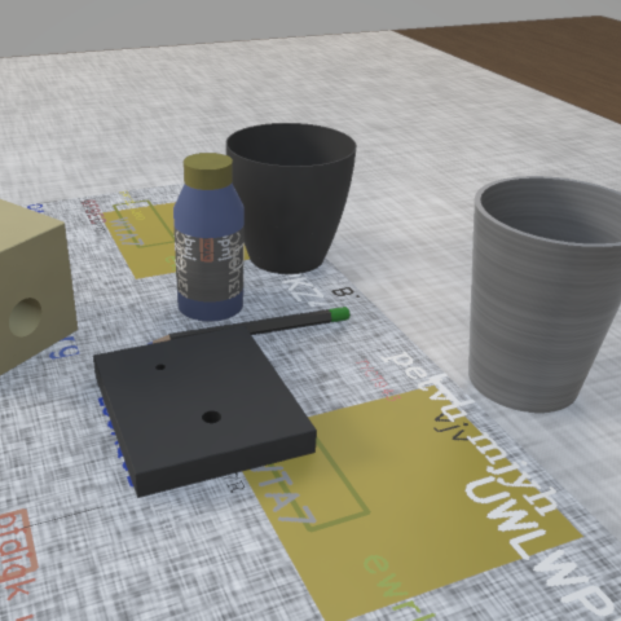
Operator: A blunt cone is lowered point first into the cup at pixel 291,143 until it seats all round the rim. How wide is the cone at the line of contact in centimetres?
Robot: 8.9
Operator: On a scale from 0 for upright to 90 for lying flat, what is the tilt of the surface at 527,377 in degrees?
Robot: 7
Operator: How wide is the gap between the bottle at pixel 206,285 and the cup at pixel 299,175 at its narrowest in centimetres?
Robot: 2.3
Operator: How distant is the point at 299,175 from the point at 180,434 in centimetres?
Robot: 20.2
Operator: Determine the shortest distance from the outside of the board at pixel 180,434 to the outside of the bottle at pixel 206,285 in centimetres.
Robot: 3.3
